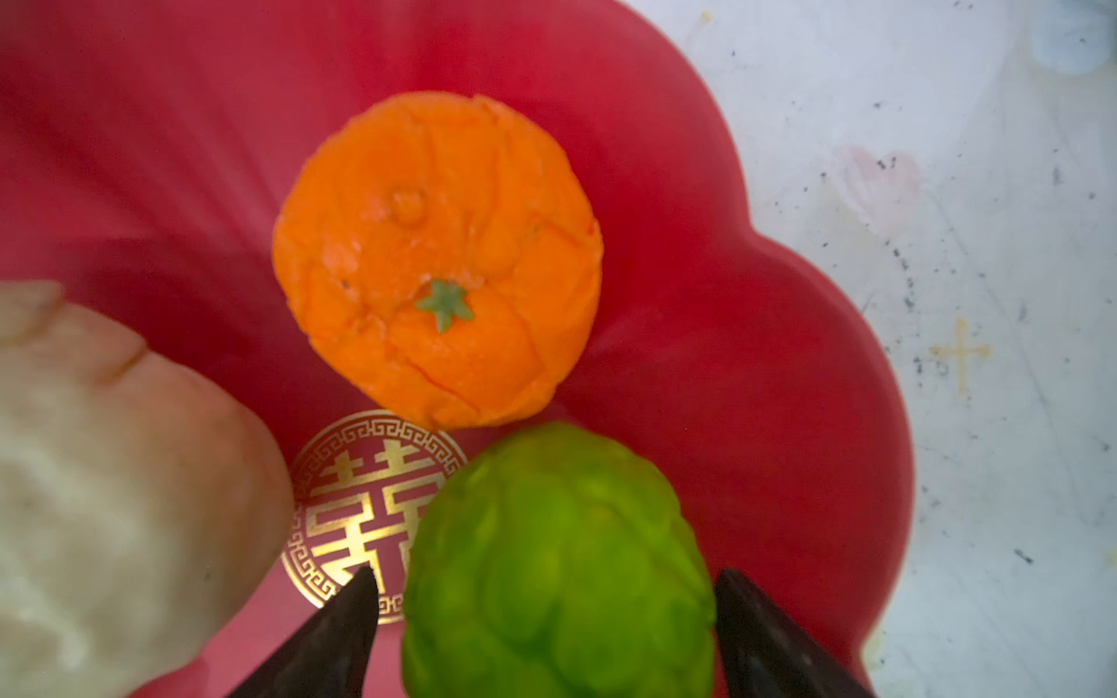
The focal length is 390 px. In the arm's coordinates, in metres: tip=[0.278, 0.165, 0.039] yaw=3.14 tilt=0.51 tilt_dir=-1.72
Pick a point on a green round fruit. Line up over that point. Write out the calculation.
Green round fruit: pixel (556, 562)
Where the gripper would land: (542, 593)
Offset right in the image ~ 0.000 m
Offset up in the image ~ 0.018 m
Image right, in the arm's axes = (cos(yaw), sin(yaw)) = (cos(3.14), sin(3.14)) = (-1.000, 0.002)
Image up, in the arm's axes = (-sin(yaw), cos(yaw)) = (-0.002, -1.000)
Move = offset right * image right + offset up * image up = 0.000 * (-1.000, 0.002) + 0.018 * (-0.002, -1.000) = (0.000, -0.018) m
Target = tip + move = (0.278, 0.165) + (0.000, -0.018) = (0.278, 0.147) m
Distance to move = sqrt(0.000**2 + (-0.018)**2) = 0.018 m
Lined up to begin with (within 0.02 m)? 0.018 < 0.02, so yes
